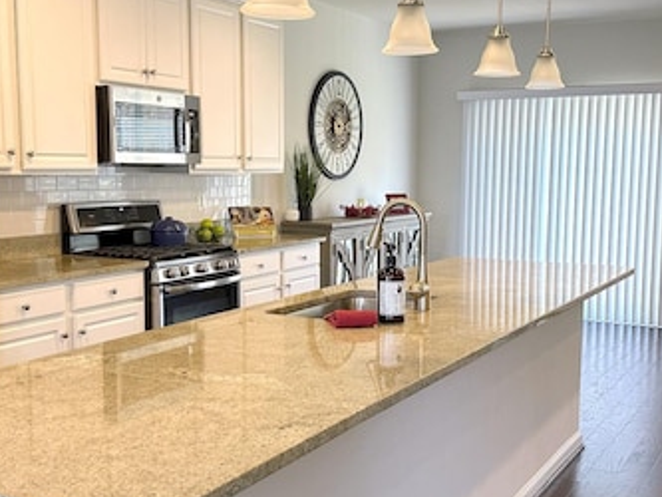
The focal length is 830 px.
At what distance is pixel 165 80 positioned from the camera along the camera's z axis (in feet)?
14.8

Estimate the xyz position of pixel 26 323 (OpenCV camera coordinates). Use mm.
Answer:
(-1249, 307, 3388)

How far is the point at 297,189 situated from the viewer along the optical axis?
20.2 feet

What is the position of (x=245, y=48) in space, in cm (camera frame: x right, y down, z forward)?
(-53, -123, 512)

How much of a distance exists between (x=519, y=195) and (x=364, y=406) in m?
6.31

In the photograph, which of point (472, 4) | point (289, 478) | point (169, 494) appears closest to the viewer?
point (169, 494)

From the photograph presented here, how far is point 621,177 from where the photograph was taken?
7206 mm

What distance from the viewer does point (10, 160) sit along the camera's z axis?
366 centimetres

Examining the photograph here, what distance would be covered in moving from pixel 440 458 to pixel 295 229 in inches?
132

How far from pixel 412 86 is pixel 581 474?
5023 mm

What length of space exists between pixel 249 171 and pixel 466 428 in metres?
2.96

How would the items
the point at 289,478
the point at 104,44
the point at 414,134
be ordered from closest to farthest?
the point at 289,478 < the point at 104,44 < the point at 414,134

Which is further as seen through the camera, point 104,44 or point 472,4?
point 472,4

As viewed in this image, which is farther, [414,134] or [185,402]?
[414,134]

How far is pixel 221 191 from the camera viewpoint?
549 cm

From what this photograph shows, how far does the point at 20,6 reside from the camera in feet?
12.0

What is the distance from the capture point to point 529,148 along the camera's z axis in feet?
25.0

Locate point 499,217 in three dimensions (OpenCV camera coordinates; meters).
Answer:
(1.60, -0.29, 7.83)

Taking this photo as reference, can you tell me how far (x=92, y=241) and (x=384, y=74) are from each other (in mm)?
3895

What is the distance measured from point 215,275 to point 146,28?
1.34 m

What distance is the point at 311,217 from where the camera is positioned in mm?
6310

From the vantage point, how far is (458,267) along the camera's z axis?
3.91 m

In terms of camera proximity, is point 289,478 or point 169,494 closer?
point 169,494
